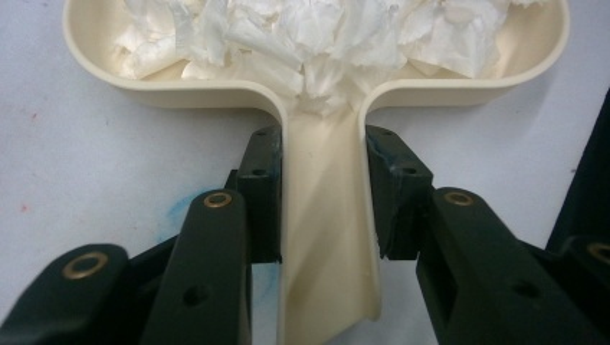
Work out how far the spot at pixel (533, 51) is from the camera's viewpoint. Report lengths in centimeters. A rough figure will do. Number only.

10

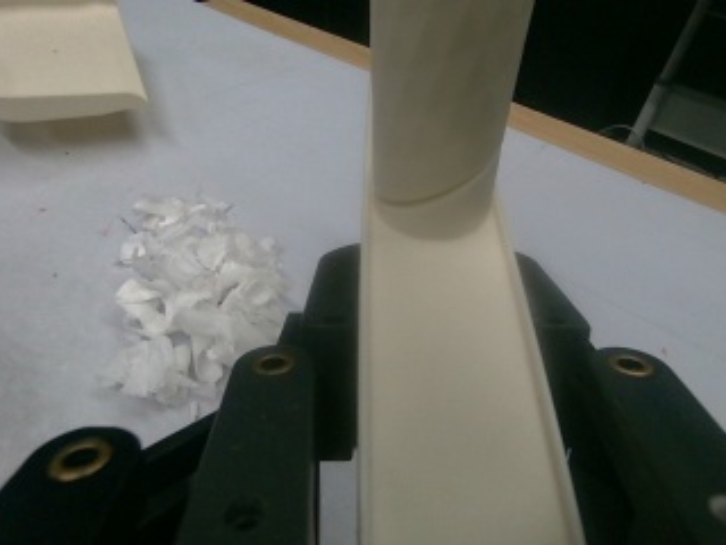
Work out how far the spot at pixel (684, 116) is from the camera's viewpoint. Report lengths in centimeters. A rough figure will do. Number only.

140

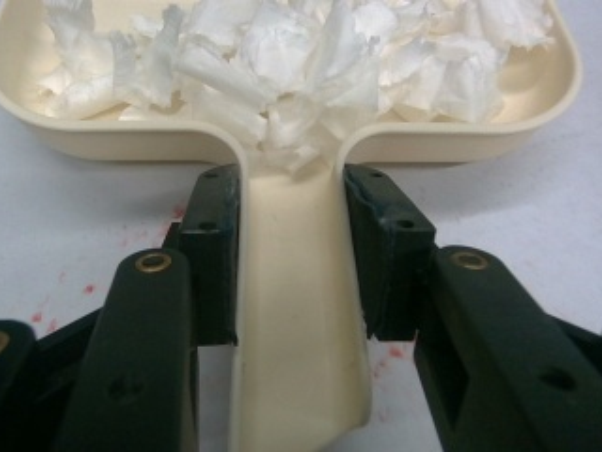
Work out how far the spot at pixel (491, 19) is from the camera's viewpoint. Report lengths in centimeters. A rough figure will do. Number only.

12

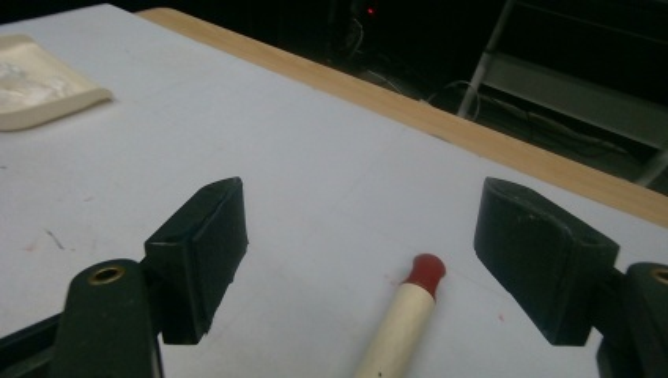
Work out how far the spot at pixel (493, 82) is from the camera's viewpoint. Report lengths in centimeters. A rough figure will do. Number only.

148

